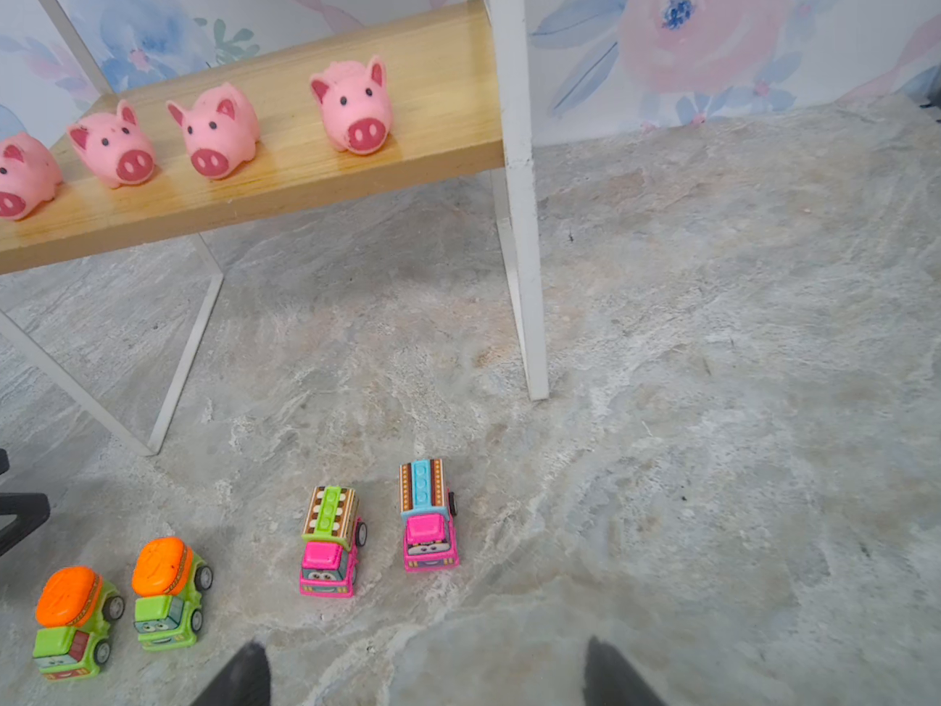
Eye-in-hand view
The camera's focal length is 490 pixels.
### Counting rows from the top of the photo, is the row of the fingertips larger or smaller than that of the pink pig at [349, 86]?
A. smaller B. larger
B

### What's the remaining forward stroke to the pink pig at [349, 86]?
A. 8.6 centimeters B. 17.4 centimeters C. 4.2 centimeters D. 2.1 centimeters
B

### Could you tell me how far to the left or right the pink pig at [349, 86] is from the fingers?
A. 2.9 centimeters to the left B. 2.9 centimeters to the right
A

